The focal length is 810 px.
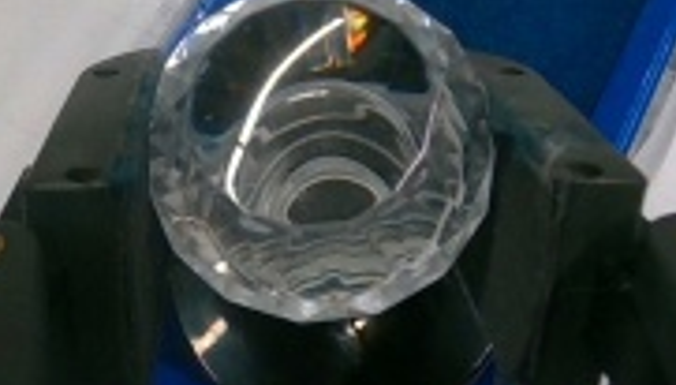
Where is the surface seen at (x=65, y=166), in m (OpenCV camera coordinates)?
(-0.028, -0.003, 0.081)

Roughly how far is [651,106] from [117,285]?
107mm

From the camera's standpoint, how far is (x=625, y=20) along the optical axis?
0.502 ft

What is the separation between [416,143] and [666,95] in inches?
3.15

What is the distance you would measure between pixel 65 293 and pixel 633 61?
0.111 meters

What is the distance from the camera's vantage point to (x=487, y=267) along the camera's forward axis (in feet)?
0.338

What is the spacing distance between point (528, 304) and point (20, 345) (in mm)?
53

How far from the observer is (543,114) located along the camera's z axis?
9.8cm

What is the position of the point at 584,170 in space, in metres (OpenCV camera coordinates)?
(0.025, -0.002, 0.086)

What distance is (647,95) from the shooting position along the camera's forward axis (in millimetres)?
148

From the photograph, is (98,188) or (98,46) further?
(98,46)

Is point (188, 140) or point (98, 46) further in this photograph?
point (98, 46)

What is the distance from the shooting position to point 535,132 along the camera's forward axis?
9.2 cm

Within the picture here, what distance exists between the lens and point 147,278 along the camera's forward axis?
90mm

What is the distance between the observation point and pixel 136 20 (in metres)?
0.170

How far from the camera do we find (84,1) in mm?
171

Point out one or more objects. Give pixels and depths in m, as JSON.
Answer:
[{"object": "stamp", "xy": [323, 173], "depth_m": 0.103}]
